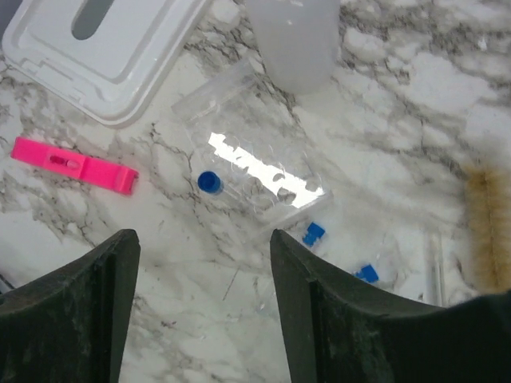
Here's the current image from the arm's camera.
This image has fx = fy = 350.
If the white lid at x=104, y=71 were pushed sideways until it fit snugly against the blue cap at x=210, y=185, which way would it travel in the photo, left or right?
Right.

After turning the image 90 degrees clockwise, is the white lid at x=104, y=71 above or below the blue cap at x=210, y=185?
Above.

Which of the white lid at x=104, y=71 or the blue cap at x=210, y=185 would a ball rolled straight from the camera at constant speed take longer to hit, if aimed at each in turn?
The white lid.

